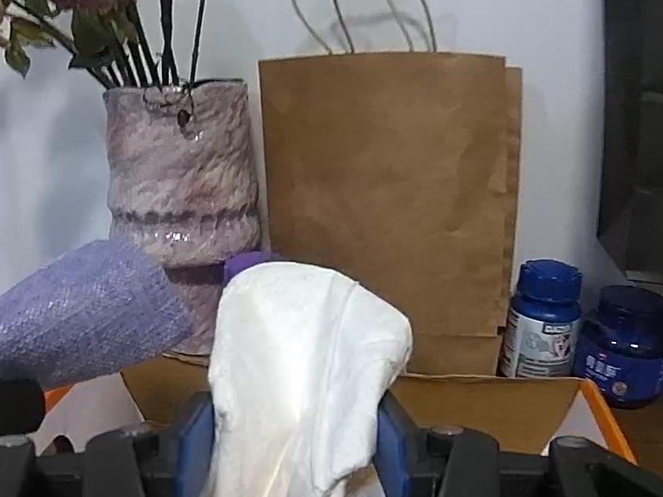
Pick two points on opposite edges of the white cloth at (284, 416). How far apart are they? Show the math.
Real span ≈ 3.9 cm
Endpoints: (214, 404), (375, 433)
Span in pixels = sqrt((375 - 214)^2 + (433 - 404)^2) = 164 px
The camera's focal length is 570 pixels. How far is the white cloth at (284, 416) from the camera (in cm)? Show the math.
Depth = focal length * real span / span in pixels = 570 * 3.9 / 164 = 13.6 cm
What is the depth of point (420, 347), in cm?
44.5
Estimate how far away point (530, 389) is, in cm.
33.3
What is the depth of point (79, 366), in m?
0.196
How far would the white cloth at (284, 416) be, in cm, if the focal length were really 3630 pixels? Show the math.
Depth = focal length * real span / span in pixels = 3630 * 3.9 / 164 = 86.3 cm
